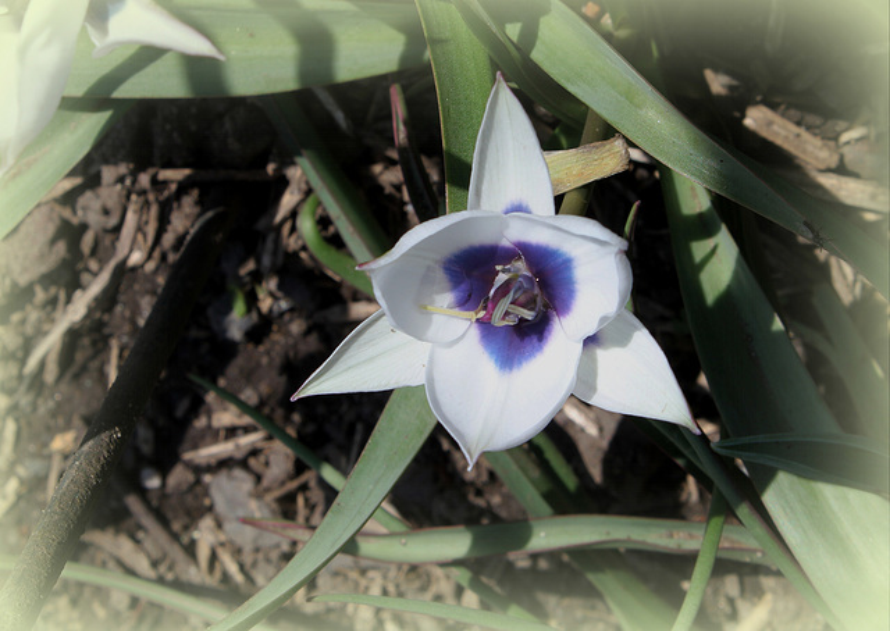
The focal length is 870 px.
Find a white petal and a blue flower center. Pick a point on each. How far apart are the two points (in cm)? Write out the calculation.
White petal: pixel (501, 385), depth ≈ 13.5 cm
Blue flower center: pixel (509, 296), depth ≈ 13.3 cm
Gap in the image plane ≈ 1.4 cm
Depth gap = 13.5 - 13.3 = 0.2 cm
Distance = √(gap in the image plane² + depth gap²) = √(1.4² + 0.2²) = 1.4 cm
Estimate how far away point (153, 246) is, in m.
0.24
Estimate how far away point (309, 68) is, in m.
0.17
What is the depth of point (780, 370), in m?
0.16
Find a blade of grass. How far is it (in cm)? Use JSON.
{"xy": [534, 539], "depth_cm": 18.2}
